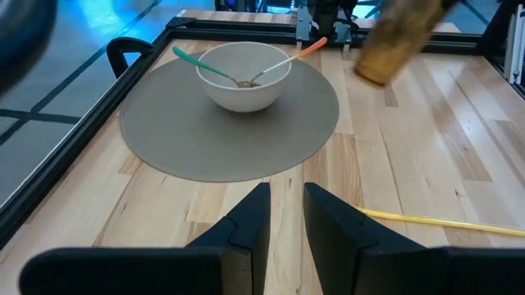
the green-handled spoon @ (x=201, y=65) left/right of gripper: Left.
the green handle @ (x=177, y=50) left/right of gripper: Left.
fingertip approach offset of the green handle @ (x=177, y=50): 34.9 centimetres.
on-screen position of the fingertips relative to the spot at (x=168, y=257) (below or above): Above.
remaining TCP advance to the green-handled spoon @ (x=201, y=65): 34.5 centimetres.
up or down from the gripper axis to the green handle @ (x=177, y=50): Up.
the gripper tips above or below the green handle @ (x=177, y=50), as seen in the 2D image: Below.
